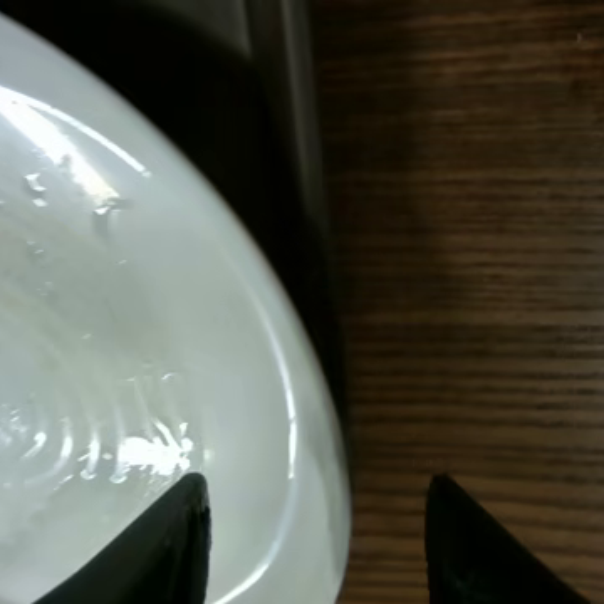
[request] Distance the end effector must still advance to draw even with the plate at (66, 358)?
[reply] 3.6 centimeters
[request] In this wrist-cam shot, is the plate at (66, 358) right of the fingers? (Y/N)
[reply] N
